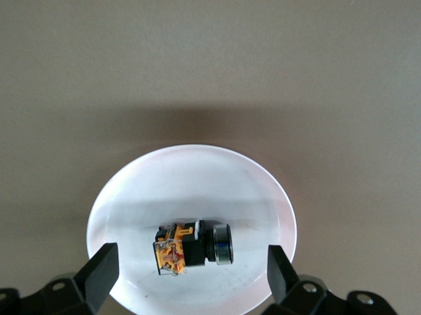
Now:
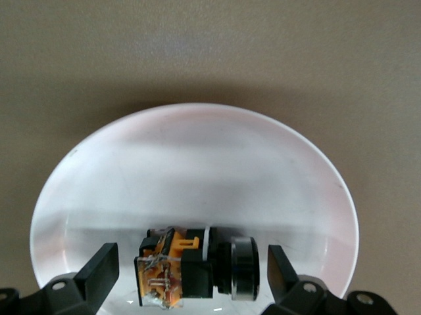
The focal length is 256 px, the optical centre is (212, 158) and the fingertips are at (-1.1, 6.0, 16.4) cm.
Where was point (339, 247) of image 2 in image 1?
[287, 226]
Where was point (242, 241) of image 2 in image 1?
[220, 227]
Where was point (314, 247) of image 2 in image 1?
[272, 227]
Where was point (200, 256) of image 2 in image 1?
[193, 237]
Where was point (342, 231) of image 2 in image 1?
[286, 215]
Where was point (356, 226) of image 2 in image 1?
[293, 214]
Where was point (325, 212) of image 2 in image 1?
[274, 203]
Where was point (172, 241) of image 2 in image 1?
[175, 231]
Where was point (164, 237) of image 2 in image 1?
[170, 230]
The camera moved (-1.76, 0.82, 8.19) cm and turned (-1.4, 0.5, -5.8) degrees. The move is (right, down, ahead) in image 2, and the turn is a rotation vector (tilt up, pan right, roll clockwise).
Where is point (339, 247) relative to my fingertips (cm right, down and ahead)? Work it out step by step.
In image 1: (287, 226)
Lens distortion: small
Corrected for the turn = (287, 226) rotated by (1.4, -0.5, 5.8) degrees = (277, 226)
Disparity in x = 277 - 339 = -62 px
Pixels from centre = 277 - 212 = 65 px
Depth = (focal length × move right - pixels from centre × move ahead) / disparity = (256 × (-1.76) - 65 × 8.19) / (-62) = (-450.56 - 532.35) / (-62) = -982.91 / (-62) = 15.9 cm
Right of the camera = (x - centre x) × depth / focal length = (339 - 212) × 15.9 / 256 = 7.9 cm
Down from the camera = (y - centre y) × depth / focal length = (247 - 158) × 15.9 / 256 = 5.5 cm
From the fingertips = (right, down, depth) - fingertips = (7.9, 5.5, 15.9) - (-1.1, 6.0, 16.4) = (9.0, -0.5, -0.5) cm
Between the fingers? no
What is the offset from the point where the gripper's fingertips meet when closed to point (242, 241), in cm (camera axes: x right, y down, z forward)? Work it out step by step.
In image 1: (220, 227)
Lens distortion: small
Corrected for the turn = (220, 227) rotated by (1.4, -0.5, 5.8) degrees = (211, 221)
Disparity in x = 211 - 242 = -31 px
Pixels from centre = 211 - 212 = -1 px
Depth = (focal length × move right - pixels from centre × move ahead) / disparity = (256 × (-1.76) - (-1) × 8.19) / (-31) = (-450.56 - (-8.19)) / (-31) = -442.37 / (-31) = 14.3 cm
Right of the camera = (x - centre x) × depth / focal length = (242 - 212) × 14.3 / 256 = 1.7 cm
Down from the camera = (y - centre y) × depth / focal length = (241 - 158) × 14.3 / 256 = 4.6 cm
From the fingertips = (right, down, depth) - fingertips = (1.7, 4.6, 14.3) - (-1.1, 6.0, 16.4) = (2.8, -1.4, -2.1) cm
Between the fingers? maybe
